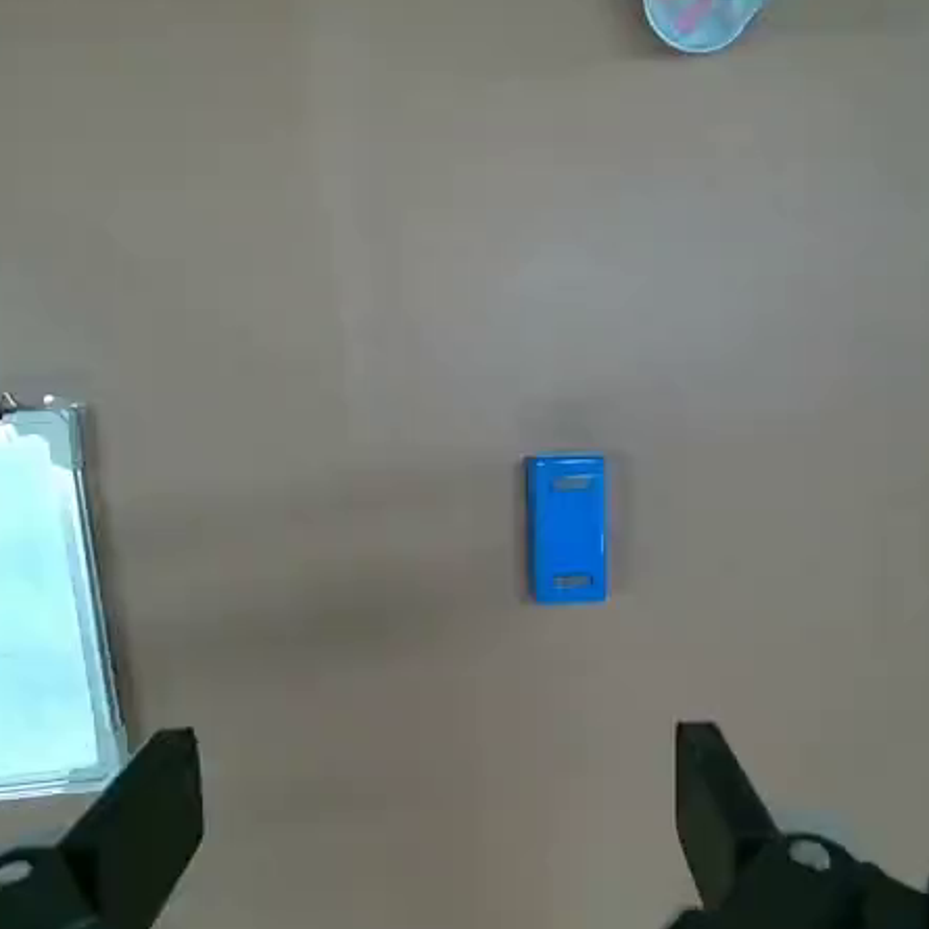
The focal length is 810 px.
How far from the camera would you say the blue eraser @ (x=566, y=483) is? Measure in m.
0.588 meters
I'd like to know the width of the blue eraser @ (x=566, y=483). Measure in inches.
2.2 inches
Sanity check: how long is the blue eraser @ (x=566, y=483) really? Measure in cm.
11.0 centimeters
